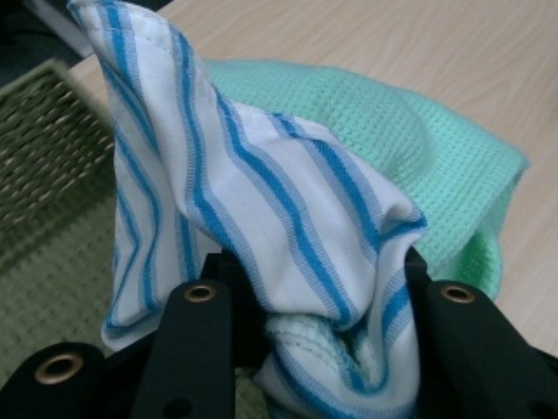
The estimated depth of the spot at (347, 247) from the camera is 0.082 m.
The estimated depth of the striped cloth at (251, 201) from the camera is 0.084 m.
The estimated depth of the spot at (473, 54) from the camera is 0.411 m.
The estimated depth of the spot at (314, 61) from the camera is 0.412 m.
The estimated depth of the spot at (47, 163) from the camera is 0.311 m.
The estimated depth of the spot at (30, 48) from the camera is 1.322 m.
